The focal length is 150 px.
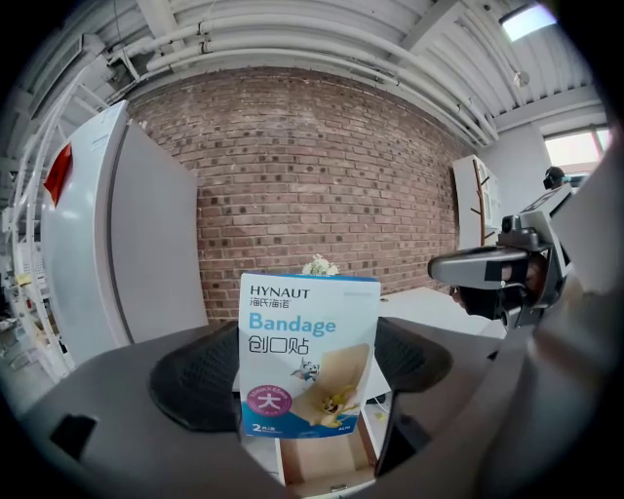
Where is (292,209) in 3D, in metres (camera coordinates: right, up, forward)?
(-0.103, 0.231, 0.807)

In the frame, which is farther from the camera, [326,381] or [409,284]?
[409,284]

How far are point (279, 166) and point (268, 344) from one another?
2.935 feet

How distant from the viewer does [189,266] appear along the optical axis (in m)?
0.57

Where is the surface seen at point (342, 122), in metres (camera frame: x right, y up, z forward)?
(0.220, 0.894, 0.827)

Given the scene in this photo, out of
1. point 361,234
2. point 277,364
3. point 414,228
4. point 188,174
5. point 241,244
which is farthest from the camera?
point 414,228

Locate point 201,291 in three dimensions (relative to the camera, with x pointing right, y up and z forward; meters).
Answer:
(-0.582, -0.223, 0.660)

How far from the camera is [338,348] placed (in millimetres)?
74

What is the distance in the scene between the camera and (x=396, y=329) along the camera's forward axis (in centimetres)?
6.3

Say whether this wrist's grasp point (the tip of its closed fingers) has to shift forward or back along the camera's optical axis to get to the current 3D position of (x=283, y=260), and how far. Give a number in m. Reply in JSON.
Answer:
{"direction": "forward", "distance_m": 0.708}

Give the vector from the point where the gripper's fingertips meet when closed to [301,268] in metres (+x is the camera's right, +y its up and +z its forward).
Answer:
(-0.063, -0.054, 0.734)

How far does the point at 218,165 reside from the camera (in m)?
0.70

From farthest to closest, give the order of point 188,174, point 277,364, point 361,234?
1. point 361,234
2. point 188,174
3. point 277,364

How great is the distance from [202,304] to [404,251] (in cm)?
135.4

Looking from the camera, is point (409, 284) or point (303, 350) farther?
point (409, 284)

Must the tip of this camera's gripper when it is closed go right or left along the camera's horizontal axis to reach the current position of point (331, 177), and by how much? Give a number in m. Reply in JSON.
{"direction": "right", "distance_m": 0.112}

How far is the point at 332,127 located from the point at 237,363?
1.18m

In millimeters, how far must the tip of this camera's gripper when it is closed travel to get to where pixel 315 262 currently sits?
531

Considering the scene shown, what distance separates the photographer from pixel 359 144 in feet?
2.84

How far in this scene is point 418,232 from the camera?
1.03 meters

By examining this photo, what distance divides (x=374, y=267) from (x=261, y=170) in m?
0.94

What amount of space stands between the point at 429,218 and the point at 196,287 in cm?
170.8

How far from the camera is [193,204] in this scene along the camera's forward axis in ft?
1.98

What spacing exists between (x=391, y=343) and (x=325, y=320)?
0.125 feet

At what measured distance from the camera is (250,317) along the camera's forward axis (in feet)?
0.24

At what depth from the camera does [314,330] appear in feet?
0.24

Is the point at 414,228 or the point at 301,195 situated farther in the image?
the point at 414,228
